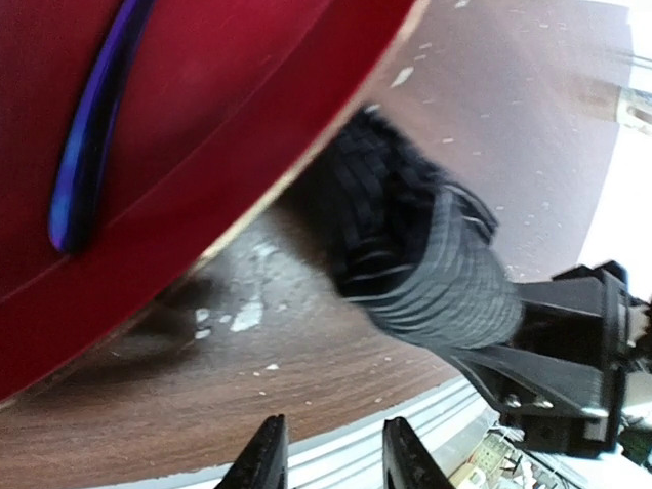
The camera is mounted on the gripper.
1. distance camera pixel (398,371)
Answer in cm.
Around 20.3 centimetres.
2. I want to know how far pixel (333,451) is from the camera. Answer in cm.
Around 19.5 centimetres.
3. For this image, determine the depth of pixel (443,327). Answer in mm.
Around 93 millimetres.
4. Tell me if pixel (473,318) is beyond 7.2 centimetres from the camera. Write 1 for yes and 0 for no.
1
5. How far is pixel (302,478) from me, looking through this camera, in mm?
Around 186 millimetres.
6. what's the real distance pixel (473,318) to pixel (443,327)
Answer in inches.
Around 0.4 inches.
